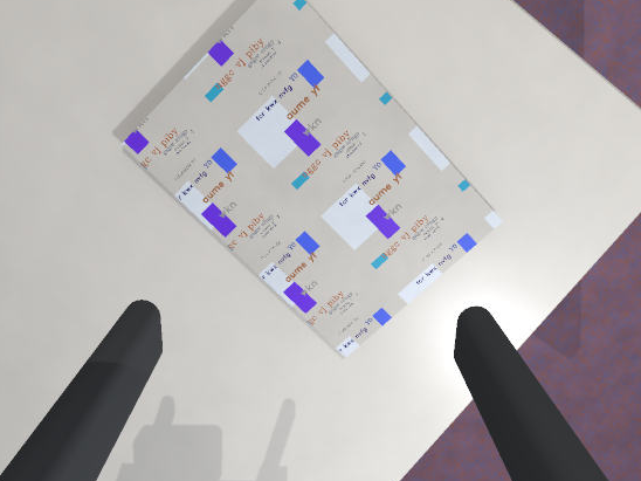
Query: Where along the depth axis is the book at (311, 171), counting from the camera?
Result: 0.409 metres
Query: How much distance separates the camera from the surface at (239, 23)?
Result: 0.378 metres
Query: What depth does the camera see the surface at (480, 8) at?
Result: 0.392 metres
